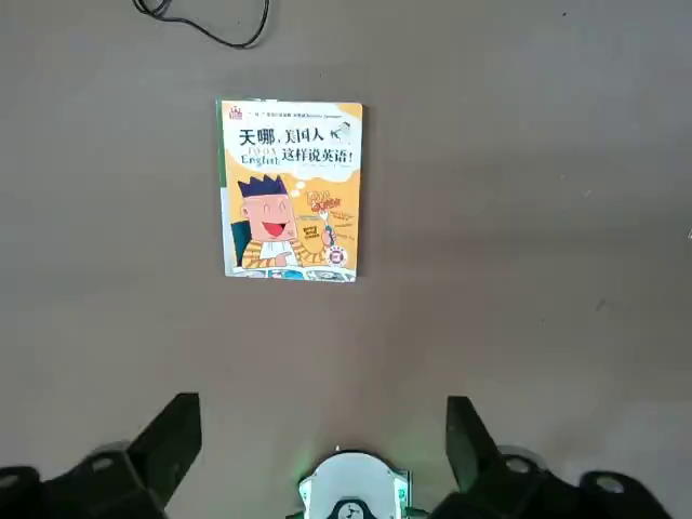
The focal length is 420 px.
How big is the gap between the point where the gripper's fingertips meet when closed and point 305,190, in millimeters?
423

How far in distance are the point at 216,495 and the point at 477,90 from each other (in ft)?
2.62

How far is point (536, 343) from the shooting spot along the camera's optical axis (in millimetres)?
645

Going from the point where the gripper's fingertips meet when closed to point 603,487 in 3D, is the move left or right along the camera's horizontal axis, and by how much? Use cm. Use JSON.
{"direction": "right", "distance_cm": 6.3}

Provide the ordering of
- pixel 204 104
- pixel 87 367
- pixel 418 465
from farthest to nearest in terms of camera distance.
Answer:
pixel 418 465
pixel 87 367
pixel 204 104

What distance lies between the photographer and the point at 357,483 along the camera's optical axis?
2.214 feet

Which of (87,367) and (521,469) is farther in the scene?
(87,367)

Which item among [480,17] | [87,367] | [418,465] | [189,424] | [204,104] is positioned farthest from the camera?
[418,465]

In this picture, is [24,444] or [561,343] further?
[24,444]

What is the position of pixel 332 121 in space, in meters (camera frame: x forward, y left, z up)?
(0.517, 0.019, 0.178)

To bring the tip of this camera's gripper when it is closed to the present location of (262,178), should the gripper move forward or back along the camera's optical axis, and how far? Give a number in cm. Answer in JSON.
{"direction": "forward", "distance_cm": 38.9}

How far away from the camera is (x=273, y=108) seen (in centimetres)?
51.4

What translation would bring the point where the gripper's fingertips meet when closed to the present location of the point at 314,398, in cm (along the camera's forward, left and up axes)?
(53.2, 4.7, -16.8)

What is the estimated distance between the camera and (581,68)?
51.6 centimetres

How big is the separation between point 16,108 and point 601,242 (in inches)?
32.03

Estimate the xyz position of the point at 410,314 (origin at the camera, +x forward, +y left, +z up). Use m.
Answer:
(0.632, -0.094, -0.073)

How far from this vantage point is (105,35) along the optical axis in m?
0.52

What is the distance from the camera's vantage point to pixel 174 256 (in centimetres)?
61.1

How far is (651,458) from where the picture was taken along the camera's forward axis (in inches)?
28.20

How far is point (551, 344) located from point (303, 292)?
0.39 meters

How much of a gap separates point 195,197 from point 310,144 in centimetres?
18.3

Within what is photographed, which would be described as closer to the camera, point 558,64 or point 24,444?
point 558,64

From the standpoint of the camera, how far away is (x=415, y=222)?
0.58 meters

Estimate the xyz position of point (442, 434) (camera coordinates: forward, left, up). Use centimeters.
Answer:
(70.8, -16.0, -28.6)

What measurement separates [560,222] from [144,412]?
2.371 ft

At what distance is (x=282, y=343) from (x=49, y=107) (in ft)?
1.48

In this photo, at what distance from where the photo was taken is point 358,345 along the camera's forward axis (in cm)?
65.2
